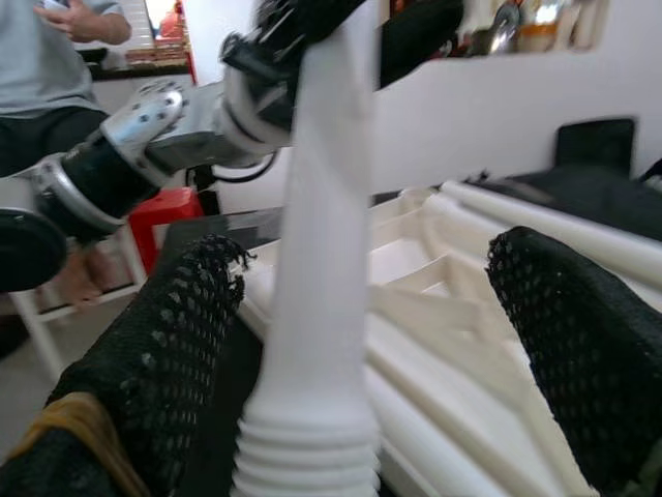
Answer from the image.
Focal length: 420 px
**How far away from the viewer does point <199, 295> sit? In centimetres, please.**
8.1 centimetres

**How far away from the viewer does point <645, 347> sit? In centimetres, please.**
6.0 centimetres

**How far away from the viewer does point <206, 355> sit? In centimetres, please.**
7.8 centimetres

